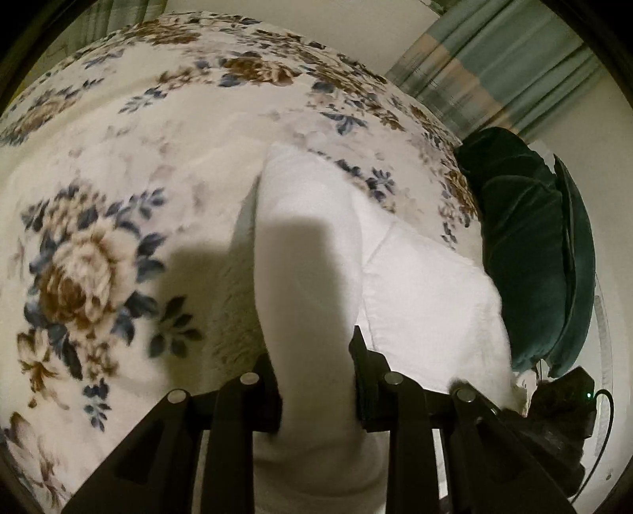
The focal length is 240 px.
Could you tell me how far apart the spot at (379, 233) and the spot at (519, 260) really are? 46.7 cm
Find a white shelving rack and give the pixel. Not in view
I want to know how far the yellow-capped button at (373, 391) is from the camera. Yellow-capped button not found
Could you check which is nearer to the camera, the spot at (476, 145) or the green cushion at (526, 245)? The green cushion at (526, 245)
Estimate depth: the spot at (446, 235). 44.2 cm
